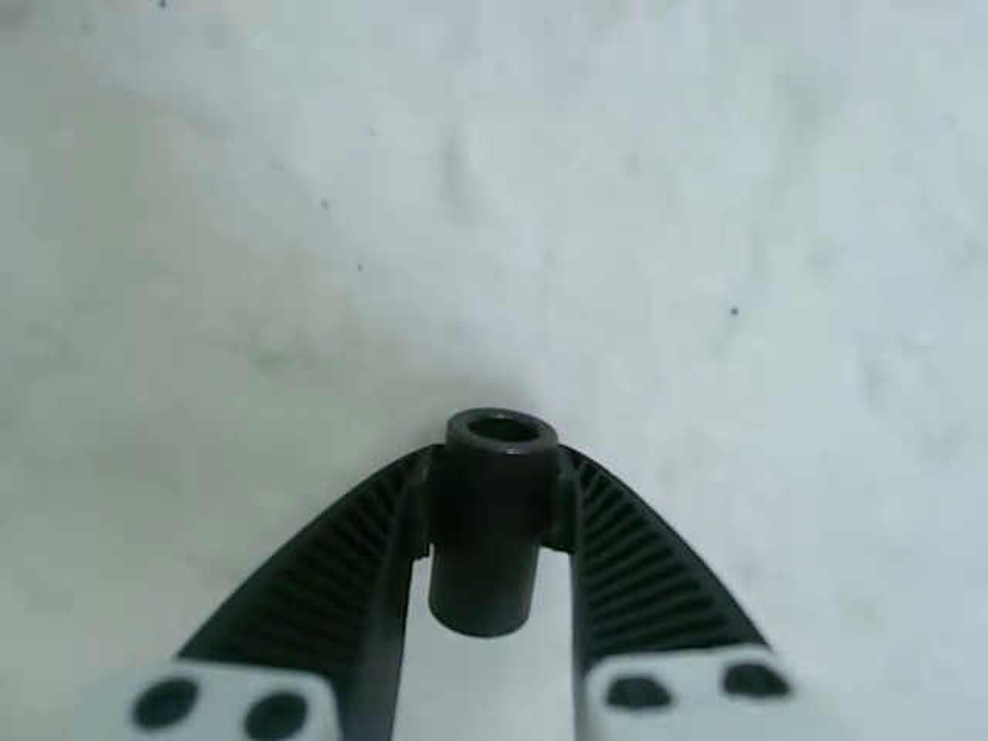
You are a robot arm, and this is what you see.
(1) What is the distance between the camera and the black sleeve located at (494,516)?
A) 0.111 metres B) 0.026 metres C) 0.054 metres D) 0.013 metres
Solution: A) 0.111 metres
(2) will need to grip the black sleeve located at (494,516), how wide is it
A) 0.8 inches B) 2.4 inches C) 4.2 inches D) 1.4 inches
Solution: A) 0.8 inches
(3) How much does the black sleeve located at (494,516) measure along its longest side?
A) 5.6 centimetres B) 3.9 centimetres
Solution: B) 3.9 centimetres
